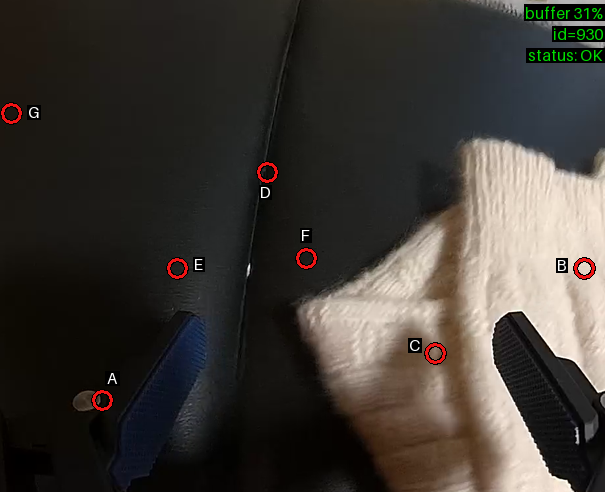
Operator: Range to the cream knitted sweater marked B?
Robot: Around 16.0 centimetres.
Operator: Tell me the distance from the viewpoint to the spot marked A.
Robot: Around 7.7 centimetres.
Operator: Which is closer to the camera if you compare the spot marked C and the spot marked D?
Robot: The spot marked C.
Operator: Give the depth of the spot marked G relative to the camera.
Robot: Around 21.4 centimetres.
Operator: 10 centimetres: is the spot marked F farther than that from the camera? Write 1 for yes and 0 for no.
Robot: 1
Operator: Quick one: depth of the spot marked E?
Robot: Around 17.9 centimetres.
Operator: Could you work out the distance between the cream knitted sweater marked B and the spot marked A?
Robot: Around 19.6 centimetres.
